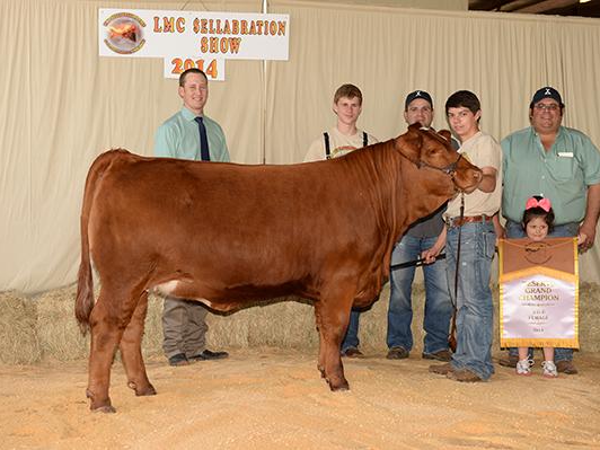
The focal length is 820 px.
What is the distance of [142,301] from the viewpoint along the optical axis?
4544 millimetres

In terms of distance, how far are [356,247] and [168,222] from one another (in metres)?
1.12

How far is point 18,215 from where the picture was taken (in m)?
6.37

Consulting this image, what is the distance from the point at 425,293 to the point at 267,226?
2122 mm

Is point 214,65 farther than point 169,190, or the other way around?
point 214,65

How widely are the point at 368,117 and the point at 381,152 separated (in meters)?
1.91

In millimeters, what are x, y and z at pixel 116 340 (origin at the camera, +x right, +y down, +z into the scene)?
(-960, 603, 4275)

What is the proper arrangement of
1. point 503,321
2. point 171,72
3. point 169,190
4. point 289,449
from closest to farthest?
point 289,449 < point 169,190 < point 503,321 < point 171,72

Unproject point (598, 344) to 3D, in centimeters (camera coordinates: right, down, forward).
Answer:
(235, 94, 644)

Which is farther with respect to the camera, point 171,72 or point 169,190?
point 171,72

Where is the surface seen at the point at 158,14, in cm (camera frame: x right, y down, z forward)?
(-109, -163, 629)

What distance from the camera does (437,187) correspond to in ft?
16.1

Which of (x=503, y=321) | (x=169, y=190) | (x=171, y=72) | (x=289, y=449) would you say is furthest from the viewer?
(x=171, y=72)

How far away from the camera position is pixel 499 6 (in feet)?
39.5

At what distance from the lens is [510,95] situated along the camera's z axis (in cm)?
703

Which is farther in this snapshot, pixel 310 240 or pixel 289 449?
pixel 310 240

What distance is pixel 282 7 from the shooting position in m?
6.59

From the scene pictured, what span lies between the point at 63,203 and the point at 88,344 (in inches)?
47.6

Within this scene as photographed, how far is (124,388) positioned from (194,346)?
1040mm

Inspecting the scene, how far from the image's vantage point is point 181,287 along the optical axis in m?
4.45

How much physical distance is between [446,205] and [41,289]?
3220 mm

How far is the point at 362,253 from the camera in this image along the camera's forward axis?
476cm

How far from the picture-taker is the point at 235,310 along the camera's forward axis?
615 centimetres
